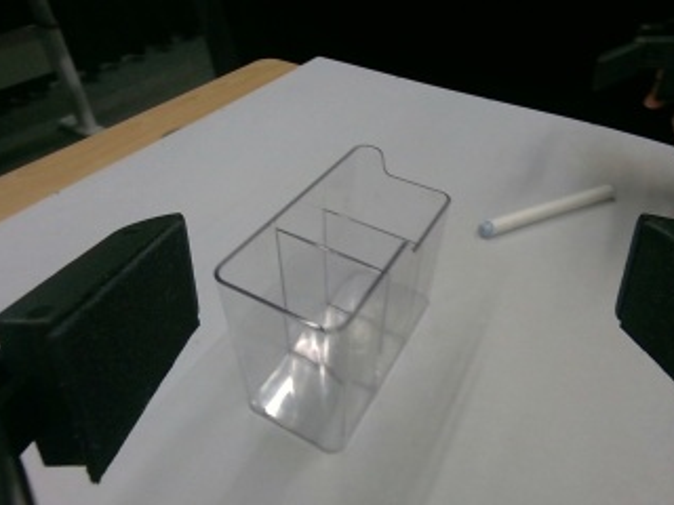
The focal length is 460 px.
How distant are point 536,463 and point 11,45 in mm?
1998

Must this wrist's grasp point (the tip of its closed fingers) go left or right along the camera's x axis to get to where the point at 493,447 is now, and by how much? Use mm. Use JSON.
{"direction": "right", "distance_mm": 70}

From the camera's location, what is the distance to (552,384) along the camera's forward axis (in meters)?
0.263

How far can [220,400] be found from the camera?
0.869ft

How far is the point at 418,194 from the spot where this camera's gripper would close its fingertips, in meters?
0.164

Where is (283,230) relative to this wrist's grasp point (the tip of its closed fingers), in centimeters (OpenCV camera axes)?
(-3.9, -0.6, 11.8)

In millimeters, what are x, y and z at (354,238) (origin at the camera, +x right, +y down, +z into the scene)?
(11, -8, 268)

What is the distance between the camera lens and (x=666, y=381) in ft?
0.850

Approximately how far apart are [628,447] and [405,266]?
0.516ft

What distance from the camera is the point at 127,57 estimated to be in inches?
97.33

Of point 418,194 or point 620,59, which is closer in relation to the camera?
point 418,194

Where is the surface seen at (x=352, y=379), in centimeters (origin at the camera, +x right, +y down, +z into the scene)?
(0.8, 5.8, 20.8)

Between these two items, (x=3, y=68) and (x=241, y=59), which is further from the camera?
(x=3, y=68)

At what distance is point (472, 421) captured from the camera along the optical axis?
0.813 feet

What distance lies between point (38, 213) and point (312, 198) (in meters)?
0.282

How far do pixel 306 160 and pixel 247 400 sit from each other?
0.269 meters

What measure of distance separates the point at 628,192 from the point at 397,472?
13.83 inches

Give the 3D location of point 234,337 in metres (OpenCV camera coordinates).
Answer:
(-0.047, 0.039, 0.215)

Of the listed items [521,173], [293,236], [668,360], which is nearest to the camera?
[668,360]

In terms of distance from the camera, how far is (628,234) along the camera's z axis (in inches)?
14.40

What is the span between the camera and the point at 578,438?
0.777 ft

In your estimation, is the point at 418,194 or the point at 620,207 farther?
the point at 620,207

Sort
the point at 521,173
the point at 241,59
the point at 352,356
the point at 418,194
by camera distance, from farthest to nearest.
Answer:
the point at 241,59
the point at 521,173
the point at 418,194
the point at 352,356

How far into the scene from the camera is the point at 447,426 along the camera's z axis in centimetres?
24.7

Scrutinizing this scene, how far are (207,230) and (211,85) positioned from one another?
13.71 inches

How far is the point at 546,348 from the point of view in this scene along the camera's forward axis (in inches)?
11.14

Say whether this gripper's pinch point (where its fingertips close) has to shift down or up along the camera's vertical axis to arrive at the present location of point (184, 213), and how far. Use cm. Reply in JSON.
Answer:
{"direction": "up", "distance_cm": 2.9}
